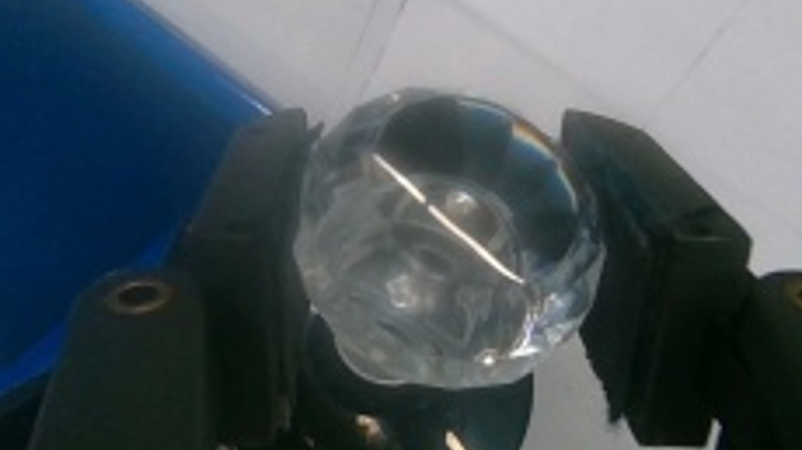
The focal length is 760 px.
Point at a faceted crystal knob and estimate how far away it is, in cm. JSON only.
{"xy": [448, 235], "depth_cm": 8.0}
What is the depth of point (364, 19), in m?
0.21
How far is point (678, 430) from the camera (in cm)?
8.0
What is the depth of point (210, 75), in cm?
17.4
